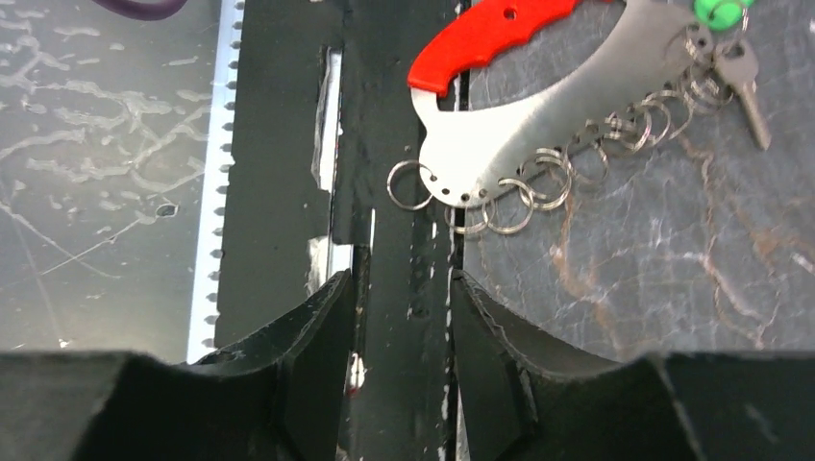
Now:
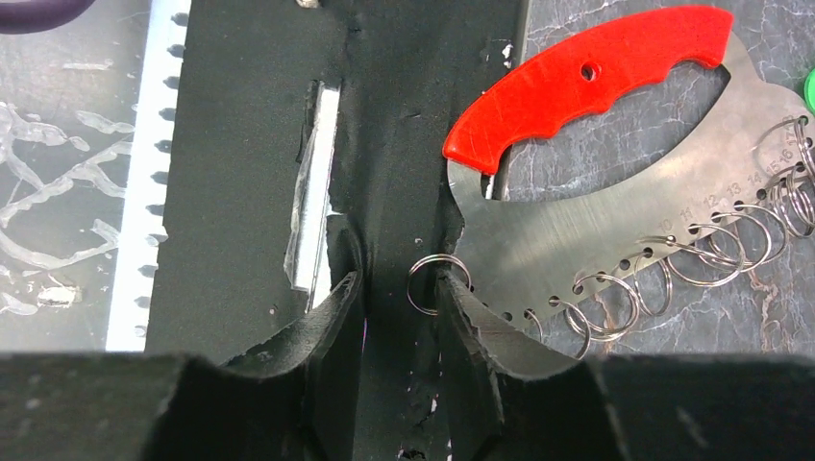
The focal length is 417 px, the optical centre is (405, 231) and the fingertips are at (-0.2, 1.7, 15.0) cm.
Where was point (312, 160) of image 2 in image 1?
[327, 101]
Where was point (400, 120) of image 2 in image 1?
[386, 66]
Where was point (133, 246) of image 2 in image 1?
[213, 173]
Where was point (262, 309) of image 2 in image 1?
[299, 205]
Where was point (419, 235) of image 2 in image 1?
[407, 143]
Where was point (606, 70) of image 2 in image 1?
[524, 10]
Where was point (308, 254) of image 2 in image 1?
[327, 162]
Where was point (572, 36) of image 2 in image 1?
out of view
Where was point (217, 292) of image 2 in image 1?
[267, 197]
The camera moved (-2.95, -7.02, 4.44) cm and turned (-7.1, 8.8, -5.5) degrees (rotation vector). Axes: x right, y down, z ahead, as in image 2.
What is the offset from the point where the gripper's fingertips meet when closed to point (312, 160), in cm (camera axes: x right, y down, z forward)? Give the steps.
In image 1: (327, 101)
Lens distortion: small
Corrected for the turn = (327, 101) rotated by (7.1, -8.8, 5.5) degrees = (269, 24)
Disparity in y = 24 − 160 = -136 px
Pixels from centre = 24 − 231 = -207 px
Depth = (focal length × move down − pixels from centre × move ahead) ÷ disparity = (417 × (-7.02) − (-207) × 4.44) ÷ (-136) = (-2927.34 − (-919.08)) ÷ (-136) = -2008.26 ÷ (-136) = 14.8 cm
Right of the camera = (x − centre x) × depth ÷ focal length = (312 − 405) × 14.8 ÷ 417 = -3.3 cm
Down from the camera = (y − centre y) × depth ÷ focal length = (160 − 231) × 14.8 ÷ 417 = -2.5 cm
From the fingertips = (right, down, depth) − fingertips = (-3.3, -2.5, 14.8) − (-0.2, 1.7, 15.0) = (-3.1, -4.2, -0.2) cm
Between the fingers? no
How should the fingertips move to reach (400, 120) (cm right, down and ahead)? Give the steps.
In image 1: (386, 66)
Lens distortion: small
Corrected for the turn = (386, 66) rotated by (7.1, -8.8, 5.5) degrees = (338, -5)
Disparity in y = -5 − 120 = -125 px
Pixels from centre = -5 − 231 = -236 px
Depth = (focal length × move down − pixels from centre × move ahead) ÷ disparity = (417 × (-7.02) − (-236) × 4.44) ÷ (-125) = (-2927.34 − (-1047.84)) ÷ (-125) = -1879.5 ÷ (-125) = 15.0 cm
Right of the camera = (x − centre x) × depth ÷ focal length = (400 − 405) × 15.0 ÷ 417 = -0.2 cm
Down from the camera = (y − centre y) × depth ÷ focal length = (120 − 231) × 15.0 ÷ 417 = -4.0 cm
From the fingertips = (right, down, depth) − fingertips = (-0.2, -4.0, 15.0) − (-0.2, 1.7, 15.0) = (0.0, -5.7, 0.0) cm
Between the fingers? no
